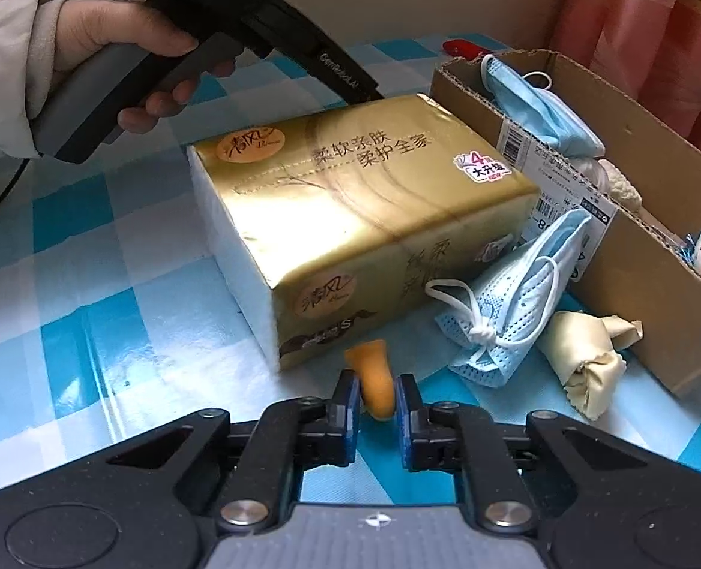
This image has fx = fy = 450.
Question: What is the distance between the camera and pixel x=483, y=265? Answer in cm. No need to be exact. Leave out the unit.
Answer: 21

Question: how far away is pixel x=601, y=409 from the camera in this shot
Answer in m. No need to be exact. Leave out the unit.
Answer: 0.16

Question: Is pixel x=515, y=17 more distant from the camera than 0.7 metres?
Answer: nope

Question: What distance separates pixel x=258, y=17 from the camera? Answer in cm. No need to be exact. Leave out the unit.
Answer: 17

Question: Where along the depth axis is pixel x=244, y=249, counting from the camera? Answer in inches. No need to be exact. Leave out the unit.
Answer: 6

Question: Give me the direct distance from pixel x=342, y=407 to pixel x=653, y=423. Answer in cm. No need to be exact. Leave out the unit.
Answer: 16

